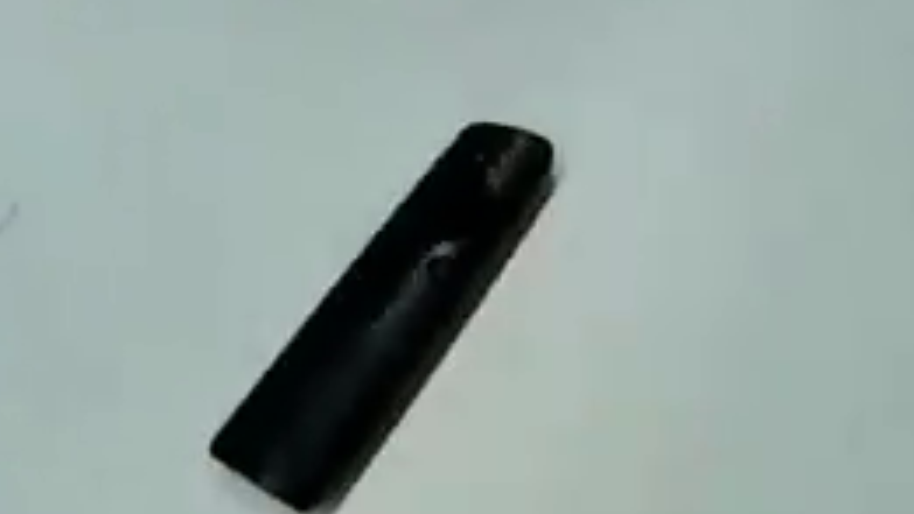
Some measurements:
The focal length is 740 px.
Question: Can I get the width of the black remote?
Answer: approx. 1.5 inches

